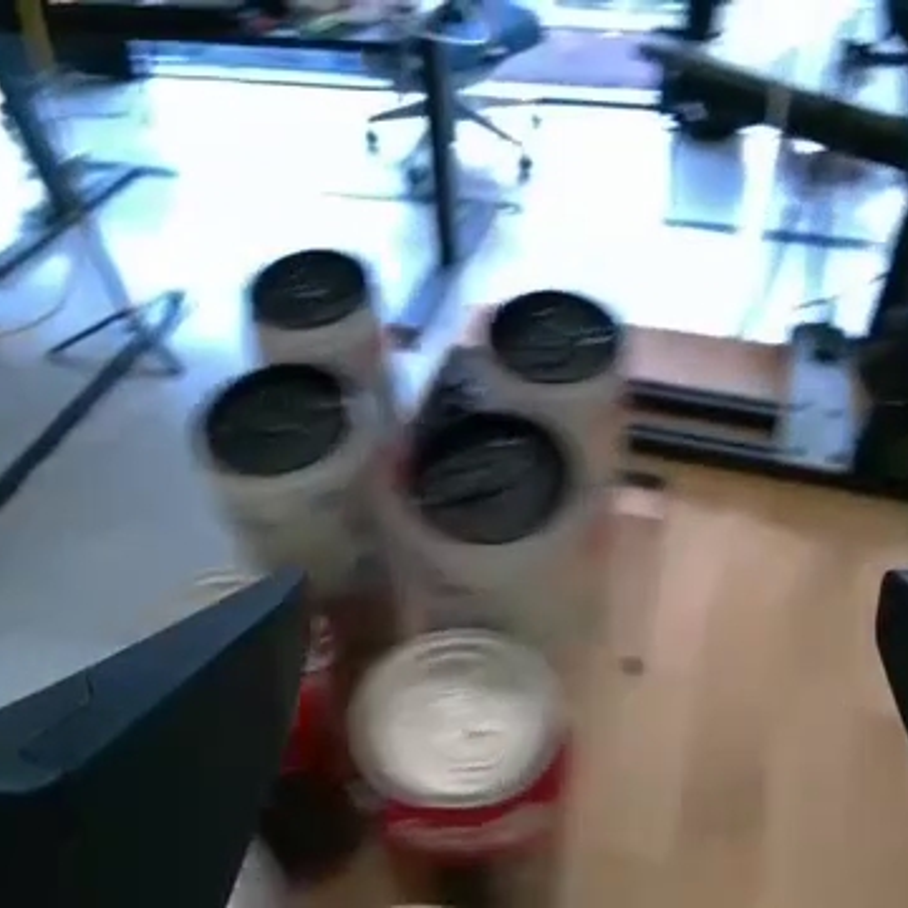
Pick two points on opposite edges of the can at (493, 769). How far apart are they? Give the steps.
True span ≈ 5.5 cm
Edges: (361, 769), (566, 769)
Span in pixels = 566 − 361 = 205 px
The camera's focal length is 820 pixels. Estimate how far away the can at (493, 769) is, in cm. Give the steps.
Depth = focal length × true span / span in pixels = 820 × 5.5 / 205 = 22.0 cm
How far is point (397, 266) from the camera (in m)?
2.377
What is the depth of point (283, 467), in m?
0.250
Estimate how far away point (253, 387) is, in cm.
27.3
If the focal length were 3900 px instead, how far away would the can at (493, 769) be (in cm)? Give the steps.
Depth = focal length × true span / span in pixels = 3900 × 5.5 / 205 = 104.6 cm
